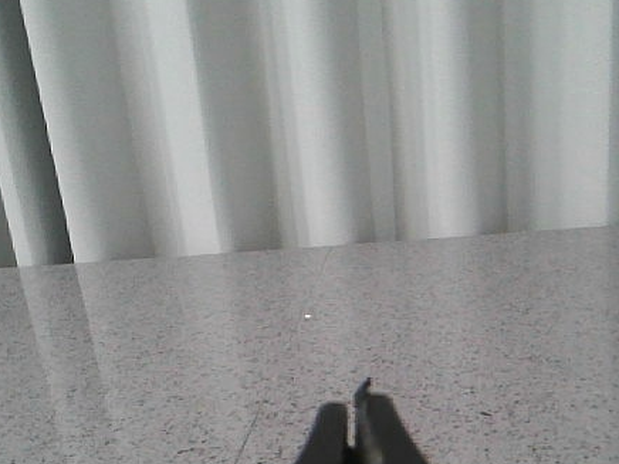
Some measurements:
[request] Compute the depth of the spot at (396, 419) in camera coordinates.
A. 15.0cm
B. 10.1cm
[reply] B
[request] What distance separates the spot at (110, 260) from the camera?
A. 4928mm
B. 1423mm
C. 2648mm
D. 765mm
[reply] D
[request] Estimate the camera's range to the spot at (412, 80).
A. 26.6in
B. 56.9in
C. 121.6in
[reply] A
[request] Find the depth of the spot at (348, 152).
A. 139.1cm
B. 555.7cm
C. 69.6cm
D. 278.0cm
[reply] C
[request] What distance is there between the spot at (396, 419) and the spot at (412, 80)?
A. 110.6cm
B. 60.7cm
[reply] B
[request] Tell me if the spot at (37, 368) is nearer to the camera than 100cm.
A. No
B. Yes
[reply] B
